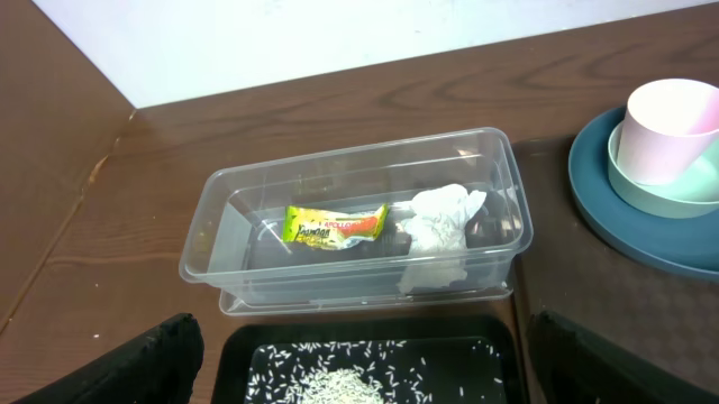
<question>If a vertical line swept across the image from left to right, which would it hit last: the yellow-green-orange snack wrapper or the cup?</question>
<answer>The cup</answer>
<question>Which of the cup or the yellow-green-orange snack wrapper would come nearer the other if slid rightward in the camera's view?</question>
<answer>The yellow-green-orange snack wrapper</answer>
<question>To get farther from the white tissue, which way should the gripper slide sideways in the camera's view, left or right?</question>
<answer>Left</answer>
